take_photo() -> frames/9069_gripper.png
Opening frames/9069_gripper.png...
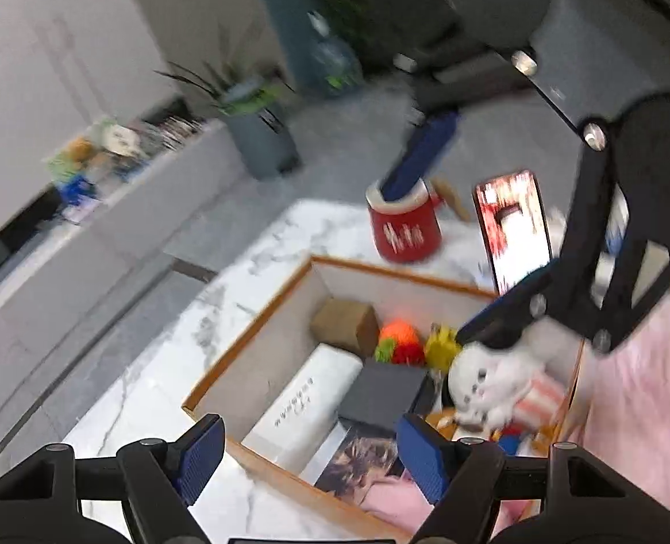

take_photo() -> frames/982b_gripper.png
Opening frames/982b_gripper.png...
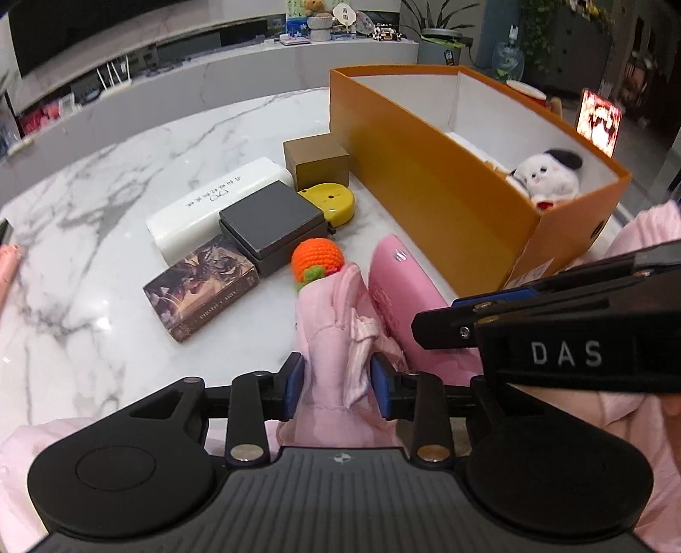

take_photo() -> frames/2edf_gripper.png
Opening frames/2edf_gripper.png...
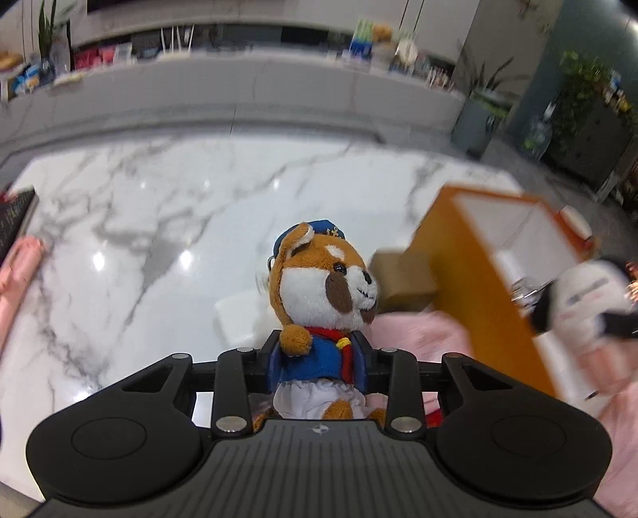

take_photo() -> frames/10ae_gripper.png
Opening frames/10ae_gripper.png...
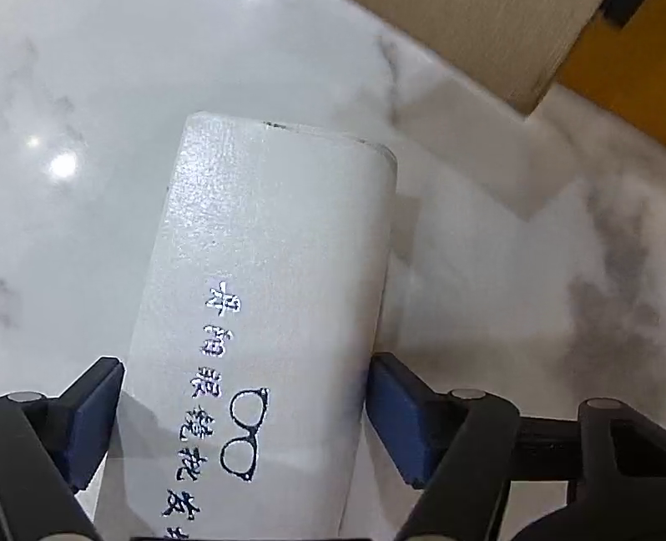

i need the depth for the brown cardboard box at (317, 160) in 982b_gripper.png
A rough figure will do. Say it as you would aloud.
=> thirty-one centimetres
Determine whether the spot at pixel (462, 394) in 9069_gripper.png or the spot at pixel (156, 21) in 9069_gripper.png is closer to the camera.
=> the spot at pixel (462, 394) in 9069_gripper.png
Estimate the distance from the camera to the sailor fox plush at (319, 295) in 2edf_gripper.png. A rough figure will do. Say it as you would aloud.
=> fifteen centimetres
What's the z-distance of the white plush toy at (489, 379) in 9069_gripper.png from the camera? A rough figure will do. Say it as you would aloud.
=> thirty-three centimetres
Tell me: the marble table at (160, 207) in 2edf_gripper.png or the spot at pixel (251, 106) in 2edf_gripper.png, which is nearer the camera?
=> the marble table at (160, 207) in 2edf_gripper.png
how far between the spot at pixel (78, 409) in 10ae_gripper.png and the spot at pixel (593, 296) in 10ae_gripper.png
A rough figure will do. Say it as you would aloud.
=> sixteen centimetres
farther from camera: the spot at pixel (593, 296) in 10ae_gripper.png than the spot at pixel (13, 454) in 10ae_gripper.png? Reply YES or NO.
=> YES
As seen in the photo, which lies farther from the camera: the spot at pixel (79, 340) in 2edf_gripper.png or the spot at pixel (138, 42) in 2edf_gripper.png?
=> the spot at pixel (138, 42) in 2edf_gripper.png
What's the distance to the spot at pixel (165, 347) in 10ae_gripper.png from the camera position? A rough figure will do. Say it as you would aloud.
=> thirteen centimetres
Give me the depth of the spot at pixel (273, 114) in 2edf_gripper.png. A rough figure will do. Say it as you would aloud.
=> one hundred forty-five centimetres
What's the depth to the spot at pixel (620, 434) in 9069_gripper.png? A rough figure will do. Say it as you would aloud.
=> thirty centimetres
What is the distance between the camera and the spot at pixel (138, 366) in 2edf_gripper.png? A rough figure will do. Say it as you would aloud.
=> twenty-four centimetres
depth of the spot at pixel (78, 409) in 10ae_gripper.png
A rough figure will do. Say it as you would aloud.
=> ten centimetres
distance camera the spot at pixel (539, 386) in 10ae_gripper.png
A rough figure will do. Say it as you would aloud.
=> eighteen centimetres
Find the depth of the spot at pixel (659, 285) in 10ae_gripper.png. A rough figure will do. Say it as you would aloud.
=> nineteen centimetres
